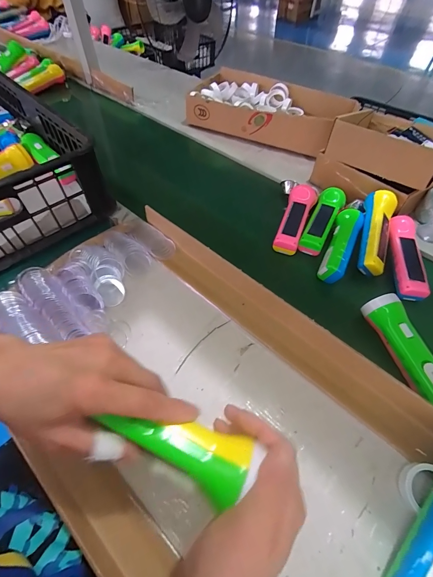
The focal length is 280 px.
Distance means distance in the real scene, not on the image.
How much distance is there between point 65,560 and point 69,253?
0.383m

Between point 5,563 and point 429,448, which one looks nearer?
point 5,563

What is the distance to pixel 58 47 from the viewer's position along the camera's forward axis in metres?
1.231

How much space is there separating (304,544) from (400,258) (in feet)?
1.400

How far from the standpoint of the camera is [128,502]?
11.78 inches

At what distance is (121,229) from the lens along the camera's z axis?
51.4 centimetres

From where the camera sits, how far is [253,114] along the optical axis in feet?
2.234

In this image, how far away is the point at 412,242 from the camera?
1.628 feet

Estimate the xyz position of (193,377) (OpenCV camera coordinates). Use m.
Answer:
(-0.030, 0.119, 0.379)

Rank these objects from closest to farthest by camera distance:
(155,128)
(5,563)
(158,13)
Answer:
(5,563), (155,128), (158,13)

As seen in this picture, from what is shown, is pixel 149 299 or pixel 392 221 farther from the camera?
pixel 392 221

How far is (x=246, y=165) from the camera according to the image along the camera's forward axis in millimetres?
703

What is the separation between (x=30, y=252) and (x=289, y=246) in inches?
17.77

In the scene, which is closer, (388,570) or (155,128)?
(388,570)

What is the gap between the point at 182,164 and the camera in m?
0.771

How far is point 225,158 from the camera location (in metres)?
0.719

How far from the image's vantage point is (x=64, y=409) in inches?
6.93

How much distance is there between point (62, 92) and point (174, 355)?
3.380ft

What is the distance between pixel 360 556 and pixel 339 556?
0.067 ft

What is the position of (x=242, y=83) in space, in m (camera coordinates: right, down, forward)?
(0.074, -0.579, 0.803)

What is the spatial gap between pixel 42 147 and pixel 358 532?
0.825 meters

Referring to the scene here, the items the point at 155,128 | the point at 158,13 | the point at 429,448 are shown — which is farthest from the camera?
the point at 158,13

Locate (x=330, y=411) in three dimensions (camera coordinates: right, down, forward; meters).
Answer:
(0.141, 0.152, 0.350)
